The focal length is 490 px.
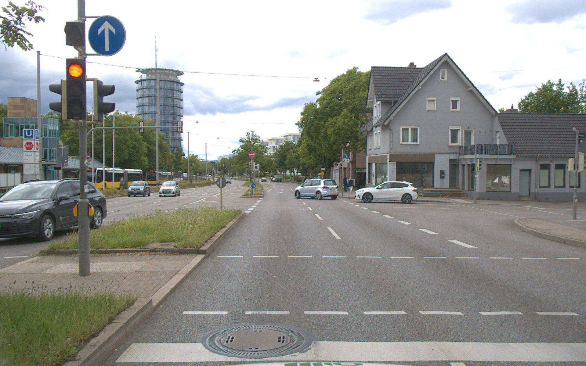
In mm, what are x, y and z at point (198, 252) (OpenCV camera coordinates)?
(-1960, 1370, 9730)

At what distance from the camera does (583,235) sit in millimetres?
13272

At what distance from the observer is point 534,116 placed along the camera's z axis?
4311 cm

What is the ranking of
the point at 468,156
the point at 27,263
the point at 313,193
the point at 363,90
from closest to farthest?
1. the point at 27,263
2. the point at 313,193
3. the point at 468,156
4. the point at 363,90

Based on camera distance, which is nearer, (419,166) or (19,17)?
(19,17)

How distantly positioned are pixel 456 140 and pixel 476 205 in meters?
12.3

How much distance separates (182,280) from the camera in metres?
7.24

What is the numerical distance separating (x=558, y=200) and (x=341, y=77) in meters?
30.3

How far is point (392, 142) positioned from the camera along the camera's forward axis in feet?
144

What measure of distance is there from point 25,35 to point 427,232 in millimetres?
13006

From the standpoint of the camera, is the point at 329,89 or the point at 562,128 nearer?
the point at 562,128

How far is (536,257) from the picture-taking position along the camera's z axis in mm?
10209

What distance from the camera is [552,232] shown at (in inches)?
557

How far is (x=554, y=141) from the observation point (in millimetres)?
41340

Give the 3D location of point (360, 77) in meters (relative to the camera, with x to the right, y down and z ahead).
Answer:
(7.89, -12.32, 62.23)

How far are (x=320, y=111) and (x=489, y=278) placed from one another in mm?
54002

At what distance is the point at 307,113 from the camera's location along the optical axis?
206 ft

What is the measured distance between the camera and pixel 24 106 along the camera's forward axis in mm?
64663

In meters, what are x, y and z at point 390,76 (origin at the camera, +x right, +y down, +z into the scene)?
(9.08, -9.73, 48.31)

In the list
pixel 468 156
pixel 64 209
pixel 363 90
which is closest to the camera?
pixel 64 209

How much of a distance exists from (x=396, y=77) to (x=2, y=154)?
43193mm

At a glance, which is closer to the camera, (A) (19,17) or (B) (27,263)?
(A) (19,17)

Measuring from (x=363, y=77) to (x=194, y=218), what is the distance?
165 feet
